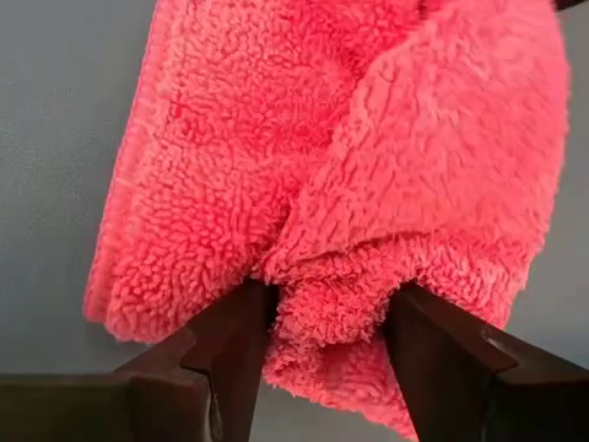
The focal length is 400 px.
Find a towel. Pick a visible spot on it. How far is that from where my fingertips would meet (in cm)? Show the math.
Where the fingertips would meet: pixel (320, 294), depth ≈ 11.0 cm
Towel: pixel (341, 158), depth ≈ 8.7 cm
Ahead = object depth − fingertip depth = 8.7 − 11.0 = -2.3 cm
Right of the fingertips ≈ 0.3 cm
Down from the fingertips ≈ -3.4 cm
Total distance = √(ahead² + right² + down²) = √((-2.3)² + 0.3² + (-3.4)²) = 4.1 cm
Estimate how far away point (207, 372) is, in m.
0.058
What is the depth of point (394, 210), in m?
0.088
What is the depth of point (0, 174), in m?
0.091
